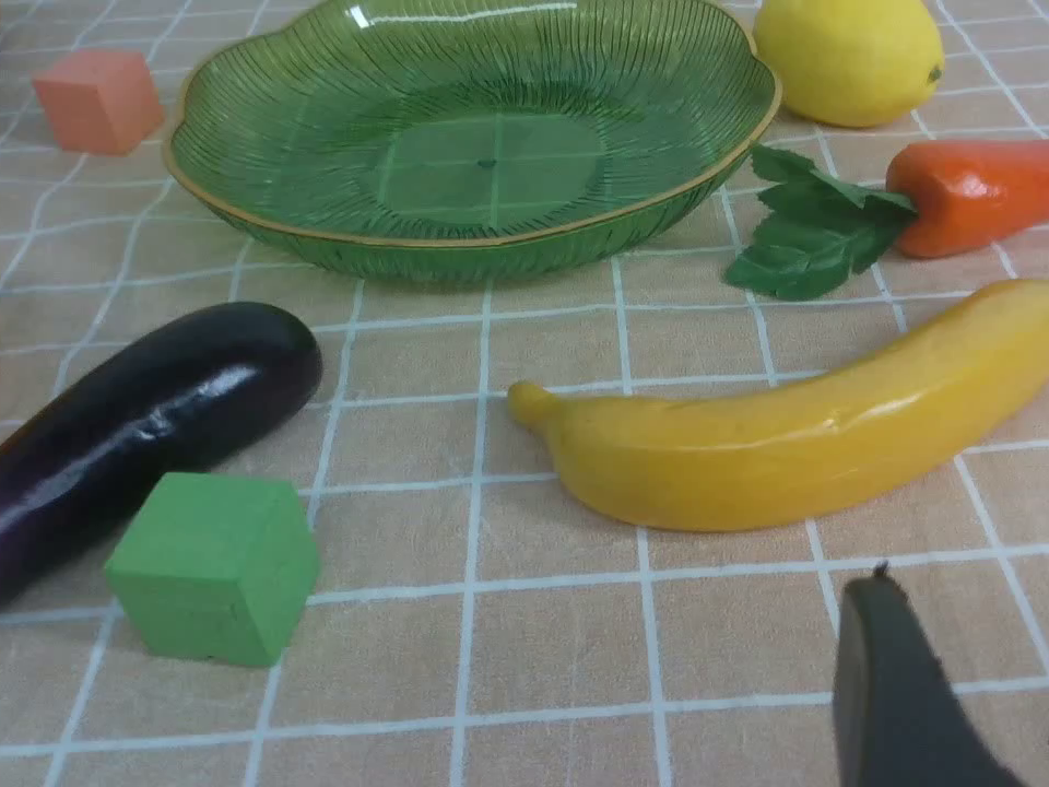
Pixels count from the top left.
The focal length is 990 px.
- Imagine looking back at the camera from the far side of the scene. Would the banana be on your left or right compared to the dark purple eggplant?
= left
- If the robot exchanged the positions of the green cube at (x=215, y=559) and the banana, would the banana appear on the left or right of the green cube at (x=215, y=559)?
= left
